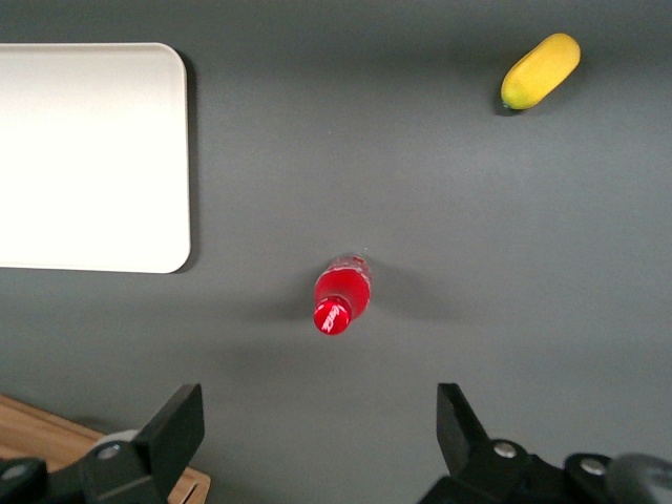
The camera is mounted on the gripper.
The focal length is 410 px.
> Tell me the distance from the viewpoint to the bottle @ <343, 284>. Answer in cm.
34.3
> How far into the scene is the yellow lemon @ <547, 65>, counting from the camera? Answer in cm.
39.1
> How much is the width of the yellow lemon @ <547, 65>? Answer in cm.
4.3
